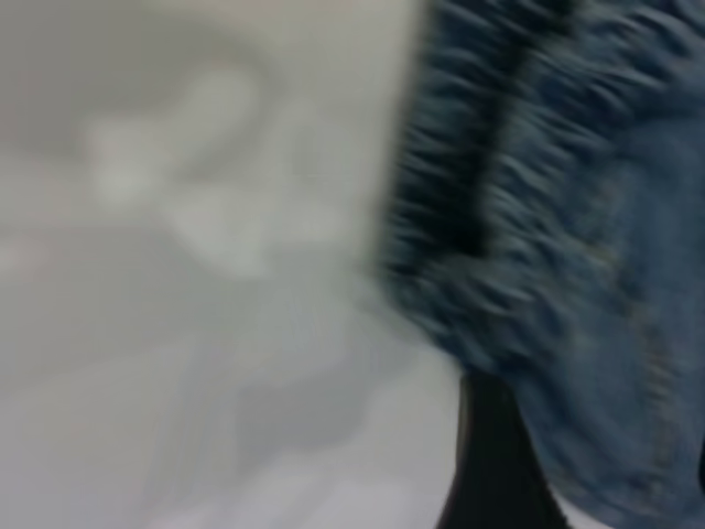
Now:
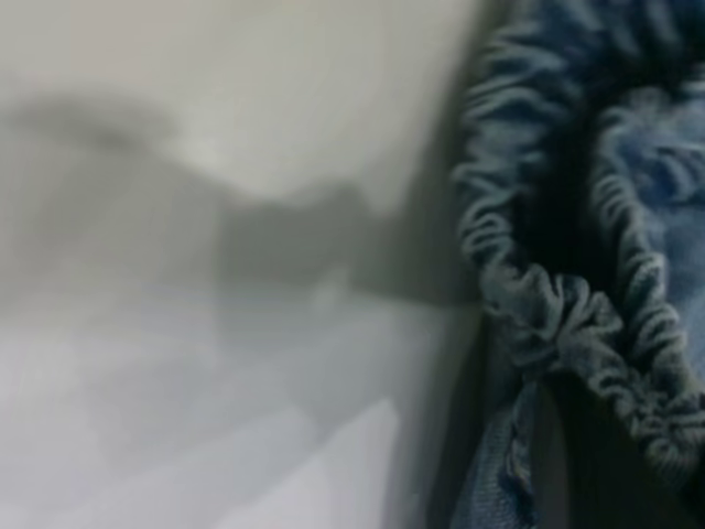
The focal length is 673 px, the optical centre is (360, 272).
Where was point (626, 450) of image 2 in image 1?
on the gripper
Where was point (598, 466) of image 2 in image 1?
on the gripper
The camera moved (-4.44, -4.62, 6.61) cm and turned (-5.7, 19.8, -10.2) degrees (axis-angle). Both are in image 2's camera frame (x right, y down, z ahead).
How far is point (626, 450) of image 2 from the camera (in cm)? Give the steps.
Same point in image 1: it moves with the camera, so can't triangulate
Depth ≈ 10.1 cm
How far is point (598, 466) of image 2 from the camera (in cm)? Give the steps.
Same point in image 1: it moves with the camera, so can't triangulate
Depth ≈ 9.4 cm
